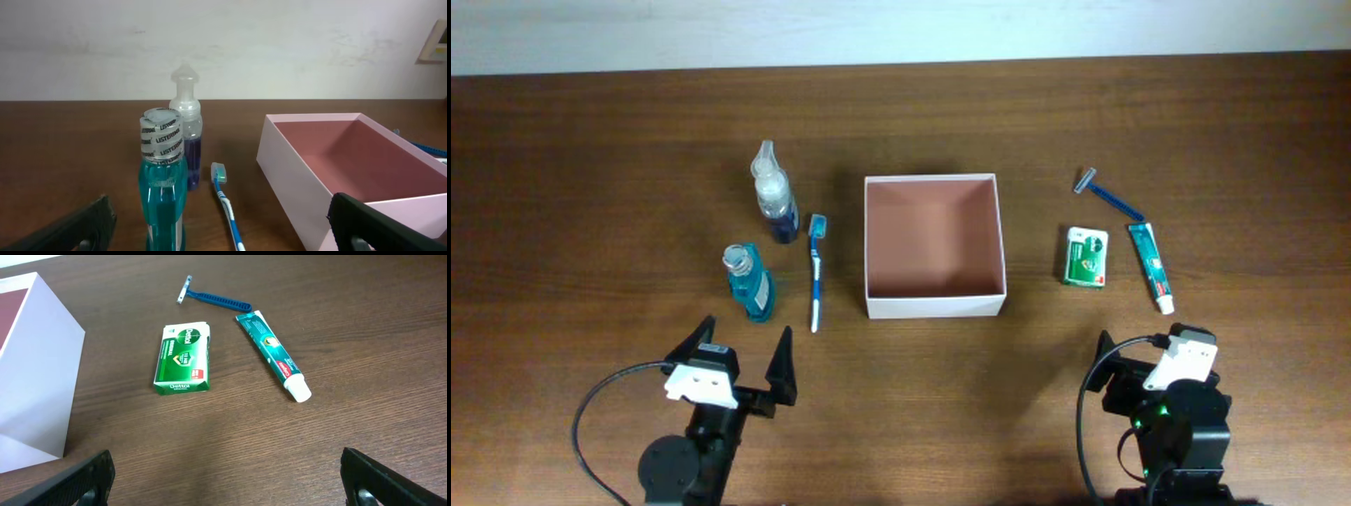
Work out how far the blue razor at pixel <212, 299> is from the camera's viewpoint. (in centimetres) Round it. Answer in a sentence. The picture puts the blue razor at pixel <212, 299> at a depth of 33 cm.
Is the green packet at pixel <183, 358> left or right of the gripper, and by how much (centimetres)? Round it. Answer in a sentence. The left-right offset of the green packet at pixel <183, 358> with respect to the end effector is 4 cm to the left.
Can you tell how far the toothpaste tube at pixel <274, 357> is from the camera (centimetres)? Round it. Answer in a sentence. The camera sees the toothpaste tube at pixel <274, 357> at a depth of 25 cm.
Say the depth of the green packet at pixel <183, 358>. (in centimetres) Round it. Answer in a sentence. The z-distance from the camera to the green packet at pixel <183, 358> is 25 cm.
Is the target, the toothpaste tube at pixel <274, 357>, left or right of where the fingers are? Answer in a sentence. The toothpaste tube at pixel <274, 357> is positioned to the gripper's right.
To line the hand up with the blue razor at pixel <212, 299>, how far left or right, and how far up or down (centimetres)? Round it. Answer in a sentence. Before approaching the blue razor at pixel <212, 299>, the arm must first move 2 cm to the left and 4 cm up.
